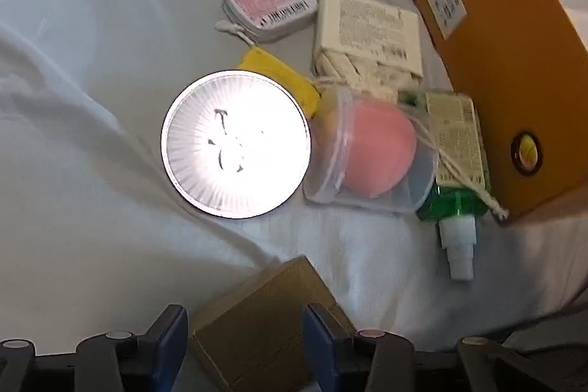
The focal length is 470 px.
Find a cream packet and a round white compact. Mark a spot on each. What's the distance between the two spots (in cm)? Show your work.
Cream packet: at (369, 33), depth ≈ 28.0 cm
Round white compact: at (236, 144), depth ≈ 23.4 cm
Offset across the image ≈ 11.5 cm
Depth offset = 28.0 − 23.4 = 4.6 cm
Distance = √(offset across the image² + depth offset²) = √(11.5² + 4.6²) = 12.4 cm
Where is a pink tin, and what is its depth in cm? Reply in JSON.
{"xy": [268, 2], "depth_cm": 29.3}
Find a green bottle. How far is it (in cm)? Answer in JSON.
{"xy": [462, 156], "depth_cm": 26.3}
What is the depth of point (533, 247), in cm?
27.7
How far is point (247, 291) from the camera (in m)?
0.192
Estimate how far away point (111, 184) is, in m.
0.249
